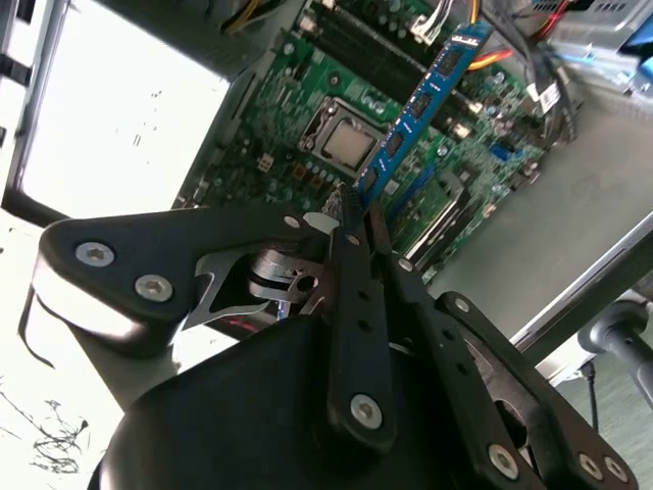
<question>camera distance: the spot at pixel (69, 47) less than the spot at pixel (82, 229)?</question>
<answer>No.</answer>
<question>Check whether the distance from the camera to the spot at pixel (537, 410) exceeds 4.7 centimetres.</question>
<answer>Yes.</answer>
<question>does the spot at pixel (200, 336) sit further than 60 centimetres away from the lens</question>
<answer>No.</answer>
